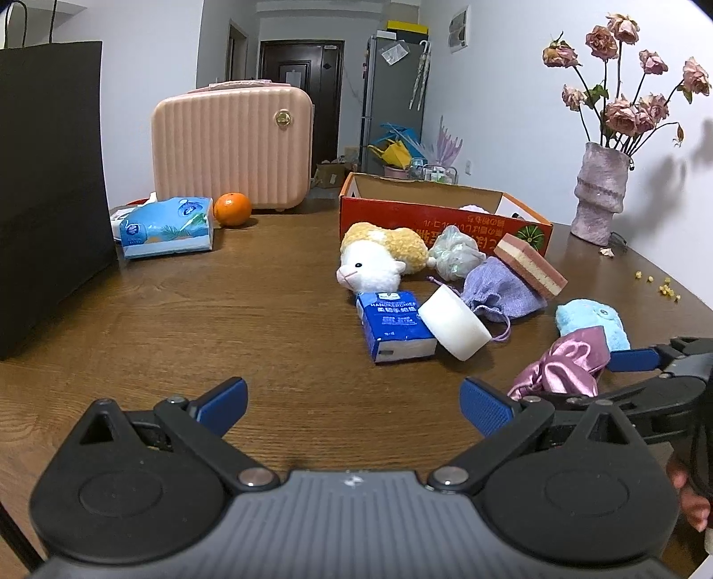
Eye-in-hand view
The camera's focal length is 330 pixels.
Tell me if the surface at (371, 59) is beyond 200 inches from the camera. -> No
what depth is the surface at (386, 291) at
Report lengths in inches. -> ~12.4 inches
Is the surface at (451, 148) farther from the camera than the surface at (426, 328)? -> Yes
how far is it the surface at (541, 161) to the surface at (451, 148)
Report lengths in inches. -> ~43.6 inches
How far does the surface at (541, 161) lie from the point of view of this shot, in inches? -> ~45.4 inches
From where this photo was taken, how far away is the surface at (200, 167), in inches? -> ~20.7 inches
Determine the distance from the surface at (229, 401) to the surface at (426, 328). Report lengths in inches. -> ~7.2 inches
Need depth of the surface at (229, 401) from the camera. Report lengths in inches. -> ~4.6 inches
